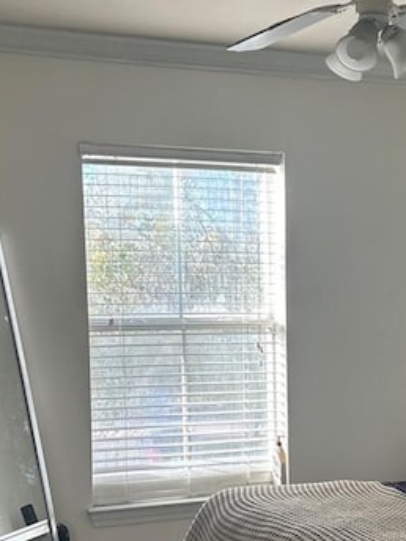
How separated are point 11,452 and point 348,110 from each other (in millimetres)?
2191

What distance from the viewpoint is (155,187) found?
14.6 ft

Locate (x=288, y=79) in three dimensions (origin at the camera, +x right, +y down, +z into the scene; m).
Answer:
(0.39, -0.86, 4.64)

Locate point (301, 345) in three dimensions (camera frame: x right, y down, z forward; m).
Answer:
(0.45, 0.35, 4.59)

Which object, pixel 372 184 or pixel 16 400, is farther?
pixel 372 184

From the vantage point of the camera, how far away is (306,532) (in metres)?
2.86

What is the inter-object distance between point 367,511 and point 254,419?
147 centimetres

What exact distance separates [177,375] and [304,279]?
0.74 meters

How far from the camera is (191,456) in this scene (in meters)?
4.45

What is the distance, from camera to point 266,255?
4.63 meters

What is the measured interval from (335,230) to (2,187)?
1531 millimetres

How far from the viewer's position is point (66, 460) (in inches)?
166

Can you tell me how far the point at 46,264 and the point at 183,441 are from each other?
0.99 metres

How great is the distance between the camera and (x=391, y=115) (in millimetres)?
4810

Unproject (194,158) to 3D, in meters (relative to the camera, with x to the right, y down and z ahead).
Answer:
(-0.04, -0.48, 4.47)

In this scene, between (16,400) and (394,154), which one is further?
(394,154)

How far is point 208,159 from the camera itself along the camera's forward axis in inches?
177

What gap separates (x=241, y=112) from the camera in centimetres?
455

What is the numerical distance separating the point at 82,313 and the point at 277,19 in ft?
4.70

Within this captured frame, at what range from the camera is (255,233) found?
4.60 m
